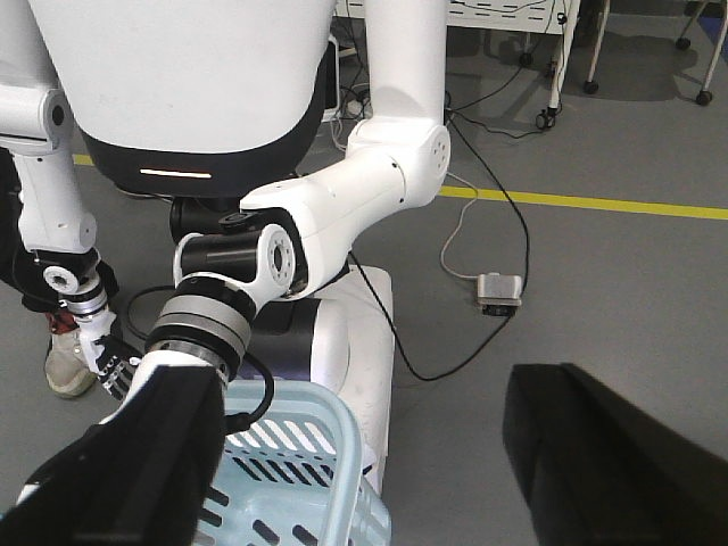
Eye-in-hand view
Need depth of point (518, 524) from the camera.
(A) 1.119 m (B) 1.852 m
A
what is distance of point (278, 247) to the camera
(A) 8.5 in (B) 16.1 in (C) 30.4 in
B
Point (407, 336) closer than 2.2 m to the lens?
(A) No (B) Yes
B
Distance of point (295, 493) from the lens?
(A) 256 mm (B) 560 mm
B
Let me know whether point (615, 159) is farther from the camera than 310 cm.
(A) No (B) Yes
A
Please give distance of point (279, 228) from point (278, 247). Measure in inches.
0.6 in.
